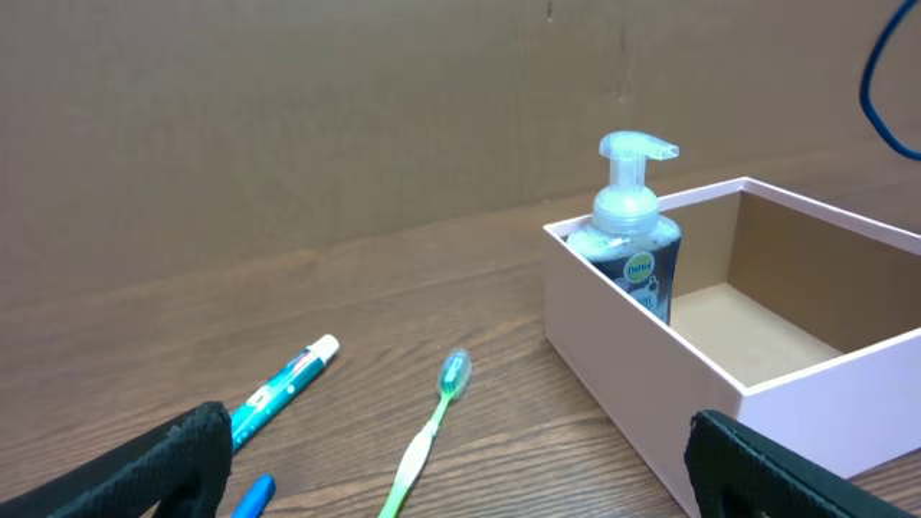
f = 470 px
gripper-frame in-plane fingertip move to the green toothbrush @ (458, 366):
left: 0.3 centimeters / down: 15.0 centimeters
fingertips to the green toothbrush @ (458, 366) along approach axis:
20.5 centimeters
